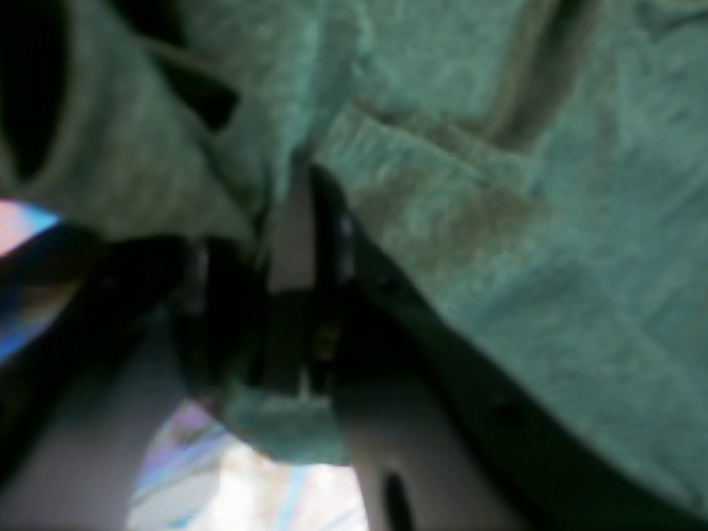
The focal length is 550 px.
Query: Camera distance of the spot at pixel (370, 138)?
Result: Around 13.2 centimetres
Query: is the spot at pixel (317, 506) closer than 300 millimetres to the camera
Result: Yes
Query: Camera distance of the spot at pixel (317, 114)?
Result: Around 12.0 centimetres
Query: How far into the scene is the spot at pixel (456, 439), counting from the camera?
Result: Around 6.5 centimetres
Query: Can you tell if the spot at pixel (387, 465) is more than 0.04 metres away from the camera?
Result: Yes
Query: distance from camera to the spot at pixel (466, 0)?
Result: Around 15.1 centimetres
